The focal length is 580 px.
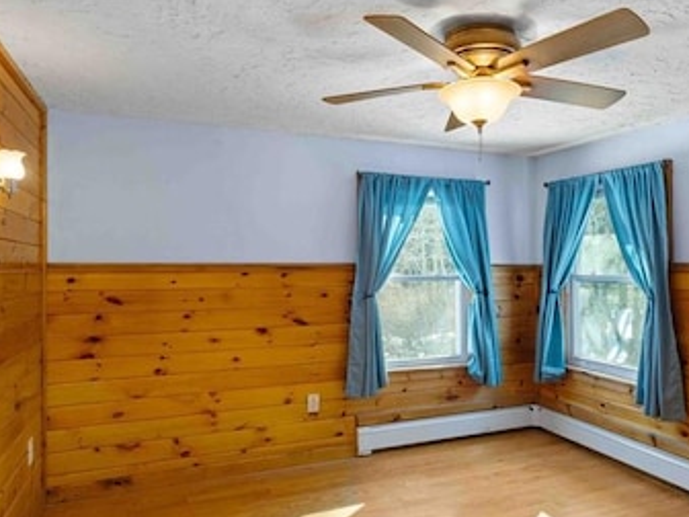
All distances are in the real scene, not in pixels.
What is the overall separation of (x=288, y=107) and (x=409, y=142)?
117 cm

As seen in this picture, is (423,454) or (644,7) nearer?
(644,7)

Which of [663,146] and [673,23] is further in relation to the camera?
[663,146]

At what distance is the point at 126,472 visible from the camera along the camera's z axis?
359cm

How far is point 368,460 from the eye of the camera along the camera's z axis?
3986 mm

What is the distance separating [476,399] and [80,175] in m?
3.17

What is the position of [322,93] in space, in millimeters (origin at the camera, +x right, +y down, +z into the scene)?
(-99, -849, 3071)

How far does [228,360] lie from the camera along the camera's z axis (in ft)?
12.5

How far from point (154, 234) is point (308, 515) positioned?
1.92 metres

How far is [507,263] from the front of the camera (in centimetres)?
463

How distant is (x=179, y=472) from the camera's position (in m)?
3.68

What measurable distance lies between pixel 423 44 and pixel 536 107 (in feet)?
5.43

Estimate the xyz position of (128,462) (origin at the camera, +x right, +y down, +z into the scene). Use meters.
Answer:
(-1.30, 1.25, 3.60)

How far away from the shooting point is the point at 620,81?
2.74m

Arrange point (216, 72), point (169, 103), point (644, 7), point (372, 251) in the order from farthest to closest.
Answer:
point (372, 251) > point (169, 103) > point (216, 72) > point (644, 7)

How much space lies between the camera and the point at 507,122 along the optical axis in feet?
11.7

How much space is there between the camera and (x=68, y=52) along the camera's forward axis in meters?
2.60

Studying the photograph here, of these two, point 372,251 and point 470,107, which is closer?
point 470,107

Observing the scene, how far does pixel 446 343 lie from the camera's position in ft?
14.7

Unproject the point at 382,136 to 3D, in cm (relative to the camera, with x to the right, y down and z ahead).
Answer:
(28, -83, 404)

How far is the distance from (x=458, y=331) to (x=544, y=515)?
170 centimetres

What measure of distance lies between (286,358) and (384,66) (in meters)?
2.10

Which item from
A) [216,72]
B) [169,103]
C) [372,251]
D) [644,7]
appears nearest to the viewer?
[644,7]
